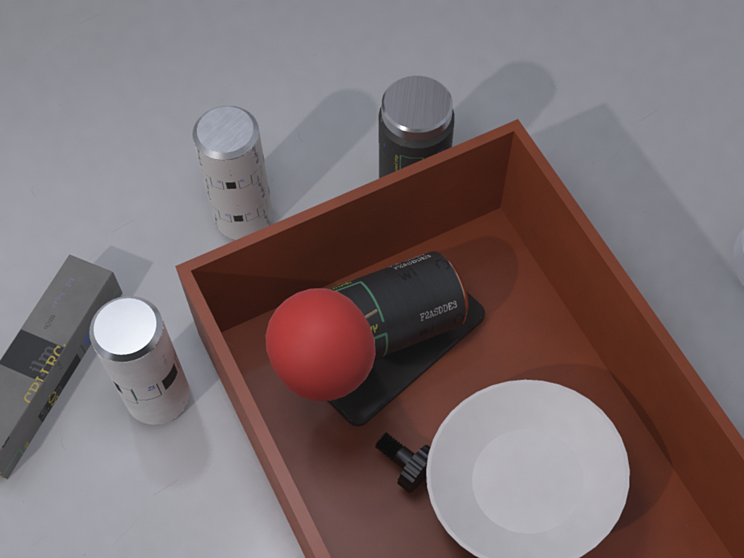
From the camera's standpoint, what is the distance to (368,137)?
3.386 feet

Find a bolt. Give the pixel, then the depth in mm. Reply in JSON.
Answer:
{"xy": [405, 461], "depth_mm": 851}

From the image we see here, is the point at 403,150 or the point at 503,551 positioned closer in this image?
the point at 503,551

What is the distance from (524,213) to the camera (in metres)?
0.94

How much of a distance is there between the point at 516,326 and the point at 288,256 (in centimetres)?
20.5

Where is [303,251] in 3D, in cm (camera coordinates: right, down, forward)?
(-5.5, -2.2, 88.7)

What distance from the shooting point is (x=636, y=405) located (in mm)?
890

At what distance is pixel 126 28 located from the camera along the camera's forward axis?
1097 millimetres

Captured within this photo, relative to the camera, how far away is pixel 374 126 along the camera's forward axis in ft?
3.40

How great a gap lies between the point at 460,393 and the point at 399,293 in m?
0.11

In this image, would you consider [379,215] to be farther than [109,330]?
Yes

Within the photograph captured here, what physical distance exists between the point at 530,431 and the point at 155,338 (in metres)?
0.30

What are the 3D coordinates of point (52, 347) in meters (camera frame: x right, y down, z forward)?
(-0.258, 0.056, 0.888)

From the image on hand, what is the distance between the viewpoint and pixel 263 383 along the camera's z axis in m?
0.91

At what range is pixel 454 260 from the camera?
965 mm

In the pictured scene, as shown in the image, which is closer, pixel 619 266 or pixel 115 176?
pixel 619 266

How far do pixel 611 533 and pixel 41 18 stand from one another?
0.74 meters

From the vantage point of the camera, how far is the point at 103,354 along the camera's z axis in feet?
2.57
